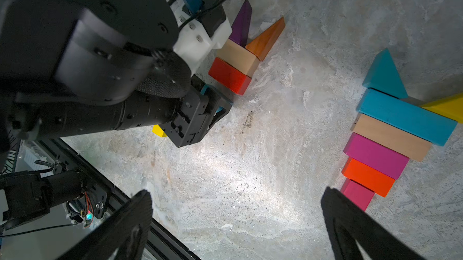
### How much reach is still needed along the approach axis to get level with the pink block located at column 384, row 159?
Something like 105mm.

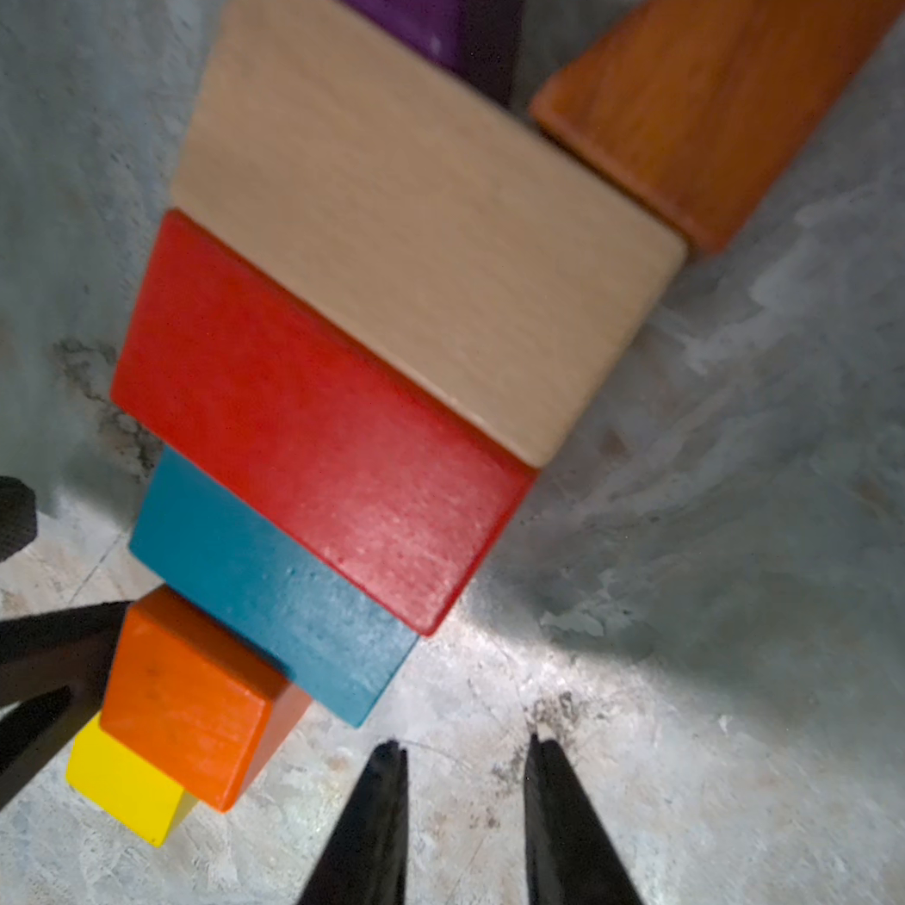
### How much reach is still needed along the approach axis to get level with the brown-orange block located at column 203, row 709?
Something like 6mm.

